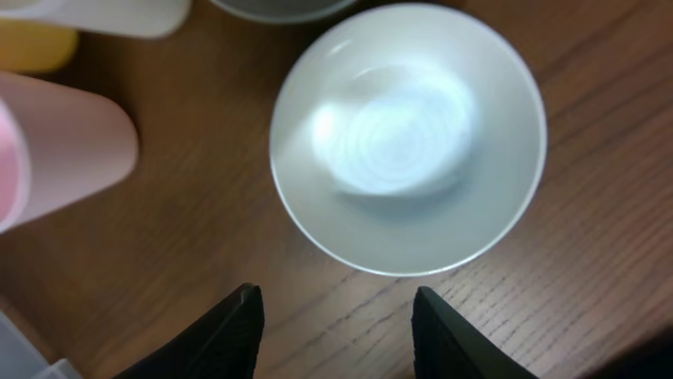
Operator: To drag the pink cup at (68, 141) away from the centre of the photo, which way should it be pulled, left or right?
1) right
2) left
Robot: 2
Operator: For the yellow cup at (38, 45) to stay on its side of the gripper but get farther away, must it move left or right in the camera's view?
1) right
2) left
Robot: 2
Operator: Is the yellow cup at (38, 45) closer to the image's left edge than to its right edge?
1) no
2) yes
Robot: 2
